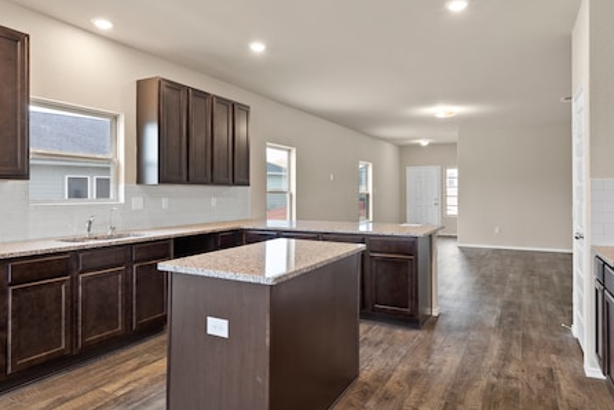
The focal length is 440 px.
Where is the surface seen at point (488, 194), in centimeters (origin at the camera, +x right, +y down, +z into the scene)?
(373, -22, 908)

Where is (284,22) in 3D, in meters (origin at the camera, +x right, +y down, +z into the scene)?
(-0.19, -1.50, 3.58)

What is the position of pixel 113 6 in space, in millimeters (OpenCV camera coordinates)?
(-1440, -1483, 3250)

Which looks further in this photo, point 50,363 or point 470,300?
point 470,300

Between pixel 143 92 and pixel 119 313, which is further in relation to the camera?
pixel 143 92

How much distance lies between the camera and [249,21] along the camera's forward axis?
3.55 m

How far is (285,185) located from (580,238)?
4441 millimetres

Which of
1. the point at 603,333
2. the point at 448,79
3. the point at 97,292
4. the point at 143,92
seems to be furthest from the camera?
the point at 448,79

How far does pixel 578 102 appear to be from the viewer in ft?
11.0

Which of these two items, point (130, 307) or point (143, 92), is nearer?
point (130, 307)

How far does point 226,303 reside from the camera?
1975 mm

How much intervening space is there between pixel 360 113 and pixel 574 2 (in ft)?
14.7

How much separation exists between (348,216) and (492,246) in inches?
118

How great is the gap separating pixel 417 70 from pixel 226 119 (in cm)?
222

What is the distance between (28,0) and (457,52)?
3691 mm

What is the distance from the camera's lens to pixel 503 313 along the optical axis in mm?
4385

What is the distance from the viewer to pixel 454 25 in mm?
3623

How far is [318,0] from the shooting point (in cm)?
316

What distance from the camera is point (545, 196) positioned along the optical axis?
8583 mm

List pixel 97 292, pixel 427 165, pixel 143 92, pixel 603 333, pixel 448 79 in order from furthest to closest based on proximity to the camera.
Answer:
pixel 427 165, pixel 448 79, pixel 143 92, pixel 97 292, pixel 603 333

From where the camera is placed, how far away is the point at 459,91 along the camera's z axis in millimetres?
5918

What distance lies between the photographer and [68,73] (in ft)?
11.9

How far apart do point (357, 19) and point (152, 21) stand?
1.66 meters
